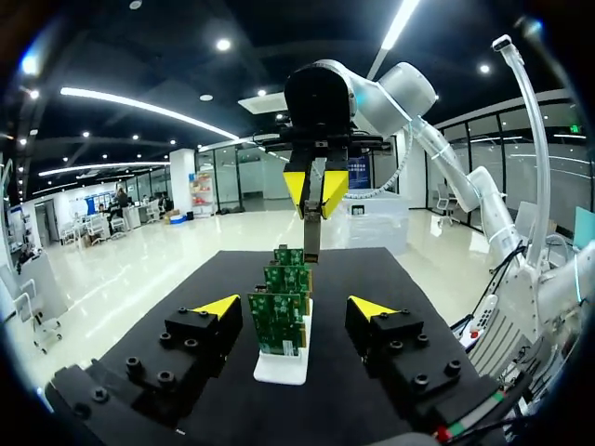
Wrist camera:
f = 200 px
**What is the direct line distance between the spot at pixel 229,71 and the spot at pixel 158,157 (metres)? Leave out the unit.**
4.97

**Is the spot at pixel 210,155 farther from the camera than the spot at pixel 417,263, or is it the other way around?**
spot at pixel 210,155

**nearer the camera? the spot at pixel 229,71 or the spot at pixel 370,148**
spot at pixel 370,148

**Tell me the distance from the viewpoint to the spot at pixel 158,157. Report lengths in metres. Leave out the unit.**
5.17

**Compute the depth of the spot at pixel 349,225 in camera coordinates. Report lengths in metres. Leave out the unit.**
2.33

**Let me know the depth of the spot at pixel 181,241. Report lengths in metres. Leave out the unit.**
3.52

